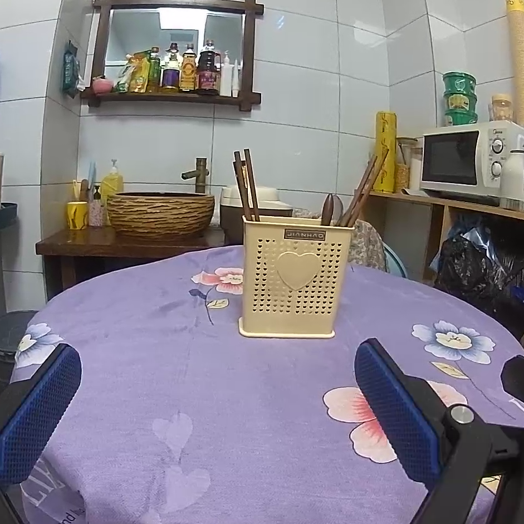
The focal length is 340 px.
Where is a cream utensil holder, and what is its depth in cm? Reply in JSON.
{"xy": [295, 258], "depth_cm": 42.0}
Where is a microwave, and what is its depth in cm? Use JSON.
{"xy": [463, 163], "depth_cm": 92.4}
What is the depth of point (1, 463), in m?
0.054
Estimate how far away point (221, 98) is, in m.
1.323
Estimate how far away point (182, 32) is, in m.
1.326
